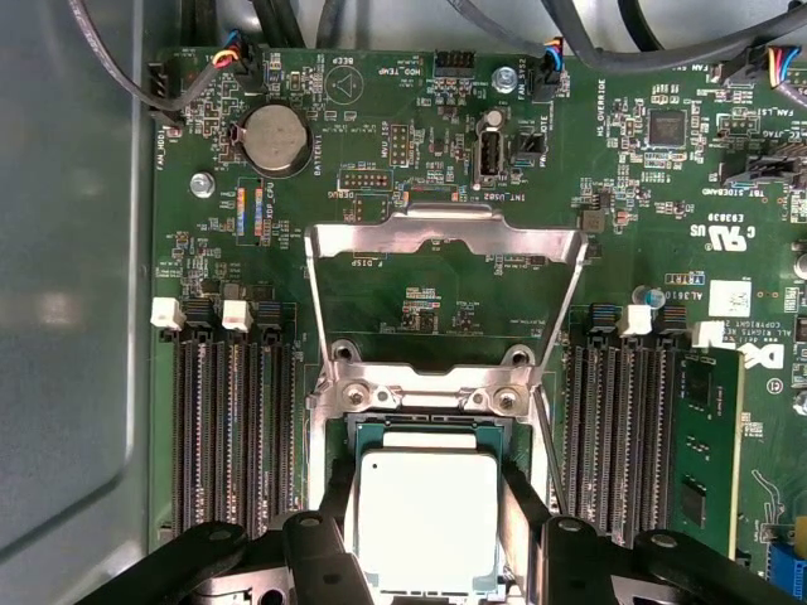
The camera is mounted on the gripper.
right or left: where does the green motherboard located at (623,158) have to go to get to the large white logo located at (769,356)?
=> right
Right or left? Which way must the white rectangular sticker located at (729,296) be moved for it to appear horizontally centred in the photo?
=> left
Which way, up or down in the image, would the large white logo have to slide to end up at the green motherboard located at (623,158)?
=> up
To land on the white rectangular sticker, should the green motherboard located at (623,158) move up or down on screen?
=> down
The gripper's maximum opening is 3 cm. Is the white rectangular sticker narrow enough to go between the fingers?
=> yep
